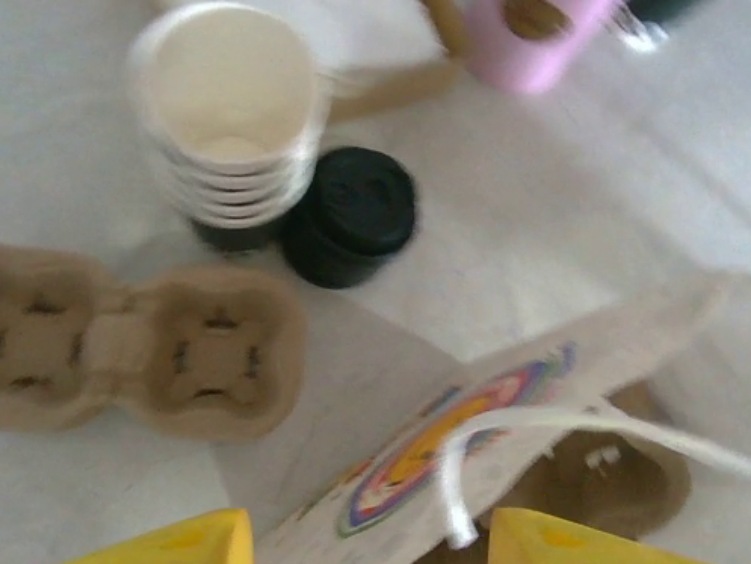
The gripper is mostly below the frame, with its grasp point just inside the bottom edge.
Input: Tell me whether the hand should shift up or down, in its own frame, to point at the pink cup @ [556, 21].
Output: up
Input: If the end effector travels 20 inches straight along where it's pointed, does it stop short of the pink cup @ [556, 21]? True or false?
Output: false
